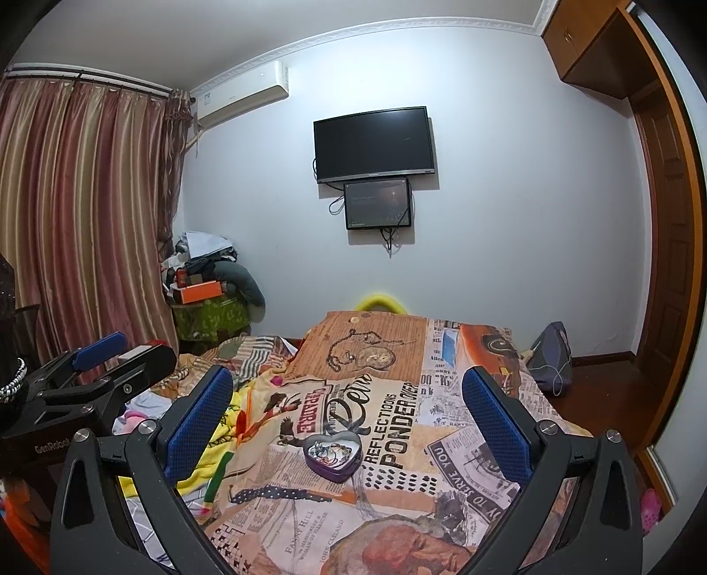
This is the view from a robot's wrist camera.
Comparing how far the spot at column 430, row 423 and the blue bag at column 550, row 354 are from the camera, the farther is the blue bag at column 550, row 354.
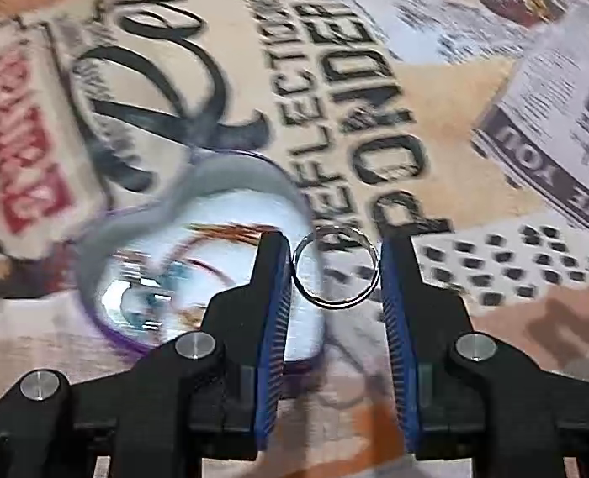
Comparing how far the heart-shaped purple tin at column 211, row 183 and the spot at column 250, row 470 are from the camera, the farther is the heart-shaped purple tin at column 211, row 183.
